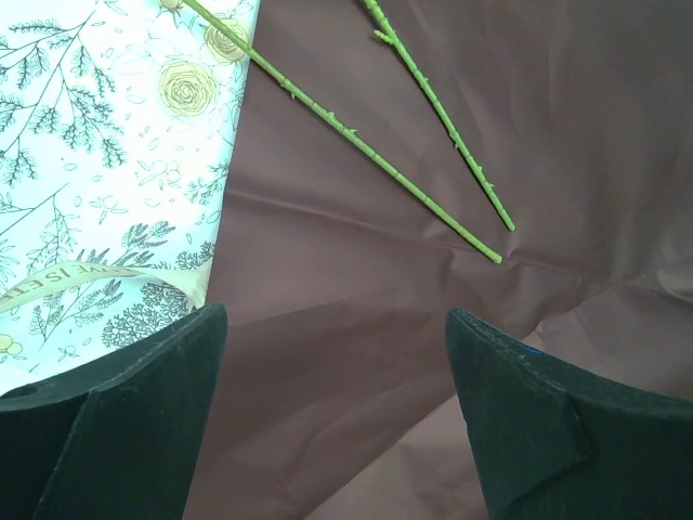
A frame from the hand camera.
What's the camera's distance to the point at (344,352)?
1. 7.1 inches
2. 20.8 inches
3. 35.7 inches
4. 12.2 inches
4
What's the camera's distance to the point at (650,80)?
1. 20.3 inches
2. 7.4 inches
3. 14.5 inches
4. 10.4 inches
3
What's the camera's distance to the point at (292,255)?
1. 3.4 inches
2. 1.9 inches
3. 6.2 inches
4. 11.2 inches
4
